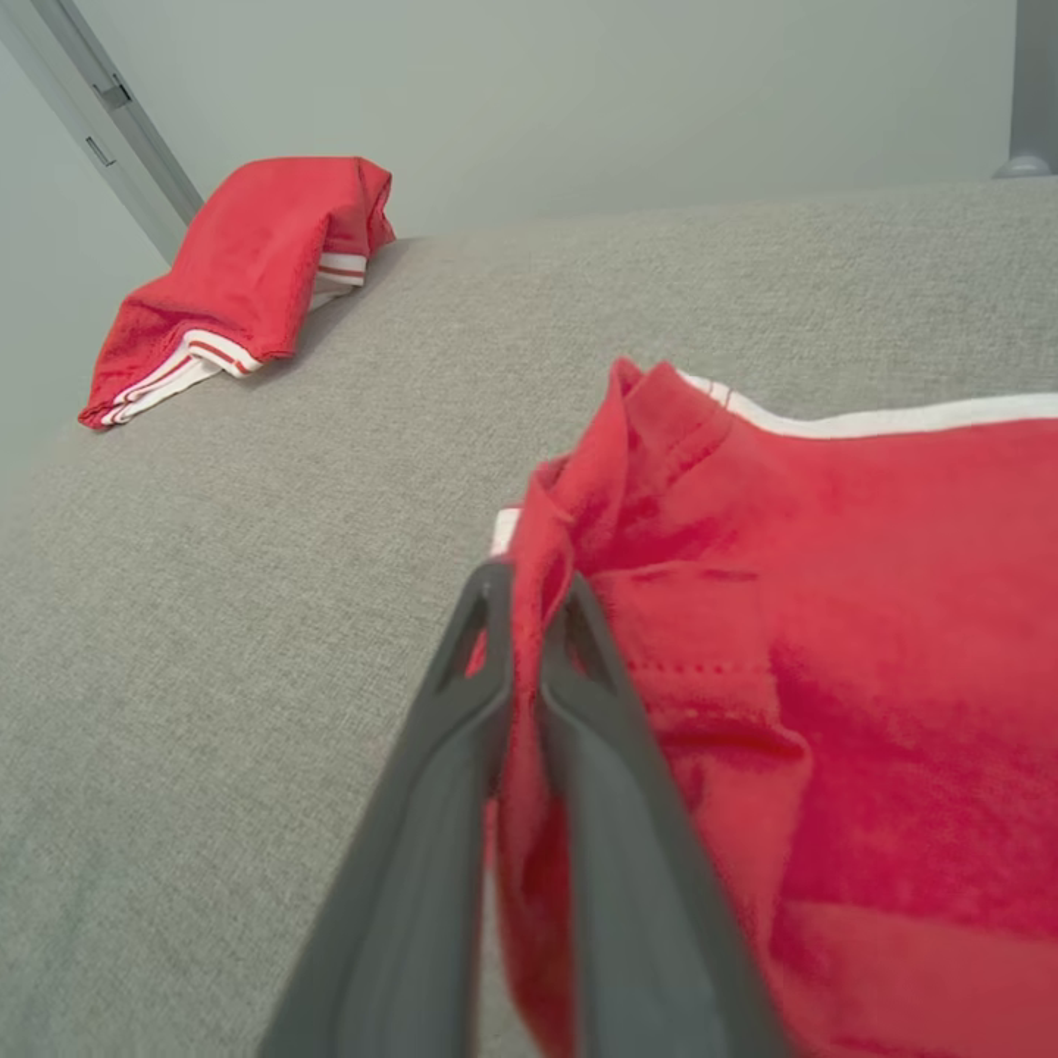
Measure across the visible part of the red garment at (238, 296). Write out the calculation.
Physical size ≈ 21.1 cm
Endpoints: (146, 408), (355, 157)
Size in pixels = √((355 − 146)² + (408 − 157)²) = 327 px
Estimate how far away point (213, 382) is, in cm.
43.2
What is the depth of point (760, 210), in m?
0.346
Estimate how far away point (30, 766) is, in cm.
27.0
